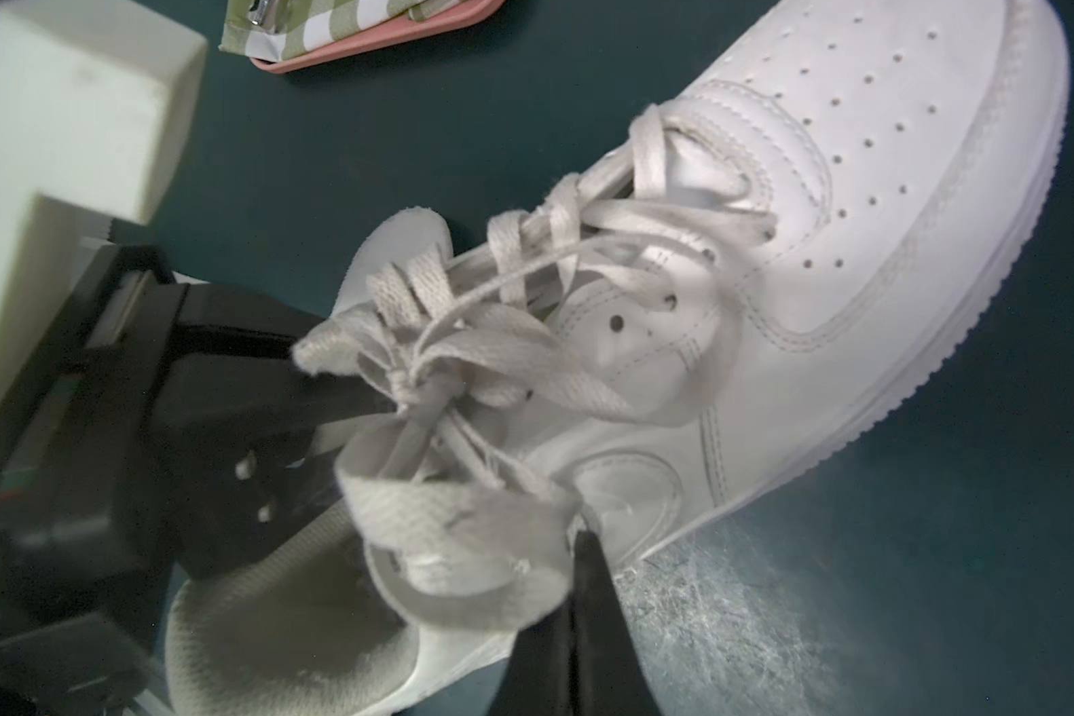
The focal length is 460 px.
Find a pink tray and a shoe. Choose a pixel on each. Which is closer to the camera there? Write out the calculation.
Pink tray: at (394, 32), depth ≈ 27.0 cm
Shoe: at (674, 332), depth ≈ 12.5 cm
Compare the depths: 12.5 < 27.0
Closer to the camera: shoe
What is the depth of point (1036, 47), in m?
0.112
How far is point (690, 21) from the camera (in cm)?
21.8
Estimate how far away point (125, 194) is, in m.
0.087
